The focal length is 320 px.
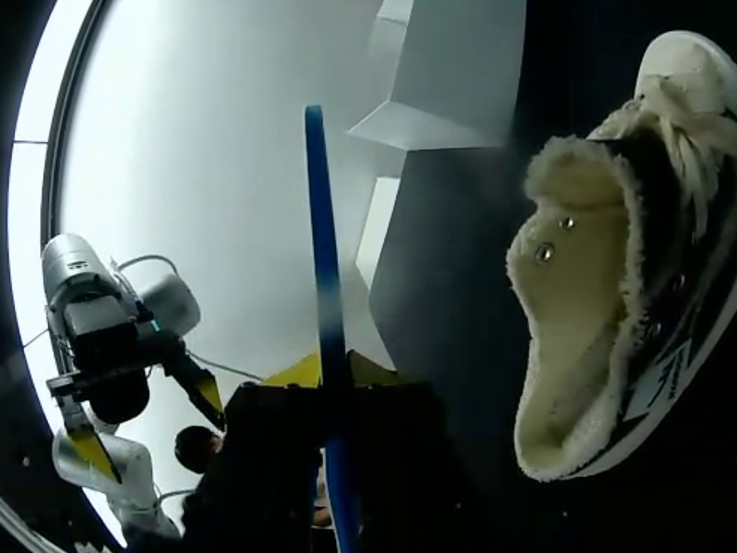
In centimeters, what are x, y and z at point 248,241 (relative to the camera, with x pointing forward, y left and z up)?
(145.4, 58.3, 16.6)

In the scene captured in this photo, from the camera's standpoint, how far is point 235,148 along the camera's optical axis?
51.14 inches

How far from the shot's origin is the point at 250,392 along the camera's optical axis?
8.0 cm

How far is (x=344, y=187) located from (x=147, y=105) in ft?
3.725

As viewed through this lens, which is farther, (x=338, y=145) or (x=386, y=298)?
(x=338, y=145)

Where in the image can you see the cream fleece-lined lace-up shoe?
(634, 292)

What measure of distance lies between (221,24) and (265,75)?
40.2 centimetres

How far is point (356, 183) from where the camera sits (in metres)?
1.462

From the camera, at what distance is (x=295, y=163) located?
1.378 metres

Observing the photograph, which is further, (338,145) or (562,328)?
(338,145)

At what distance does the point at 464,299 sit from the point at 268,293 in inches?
53.41

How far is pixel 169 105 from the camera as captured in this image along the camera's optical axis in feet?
3.778

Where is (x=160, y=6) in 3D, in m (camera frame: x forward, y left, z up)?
(0.922, 1.091, 1.431)

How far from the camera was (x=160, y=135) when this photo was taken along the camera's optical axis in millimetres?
1193

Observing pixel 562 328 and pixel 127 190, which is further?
pixel 127 190

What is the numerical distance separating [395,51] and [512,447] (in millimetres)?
680

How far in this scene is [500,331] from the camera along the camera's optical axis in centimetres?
27.3

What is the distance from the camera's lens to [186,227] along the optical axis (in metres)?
1.369
